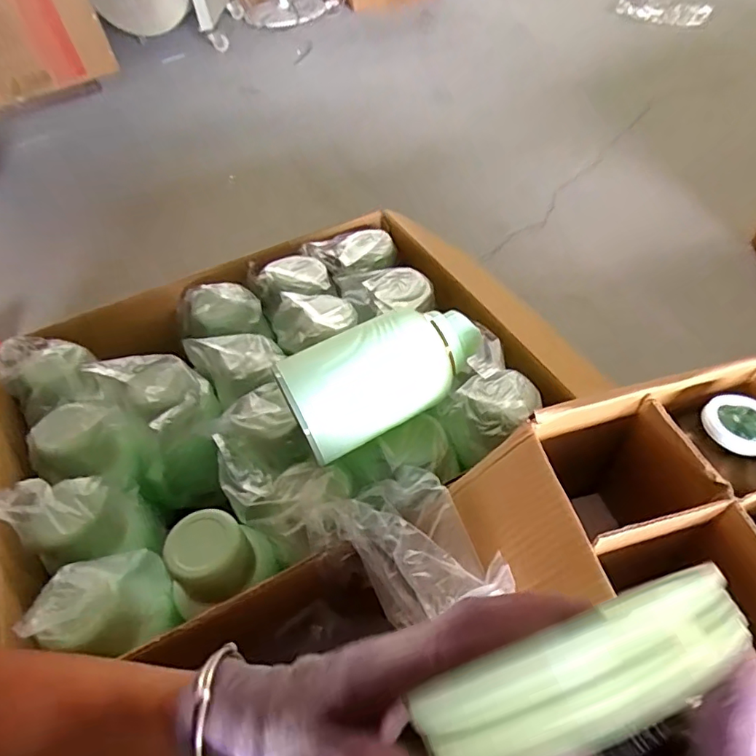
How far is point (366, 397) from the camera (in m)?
0.572
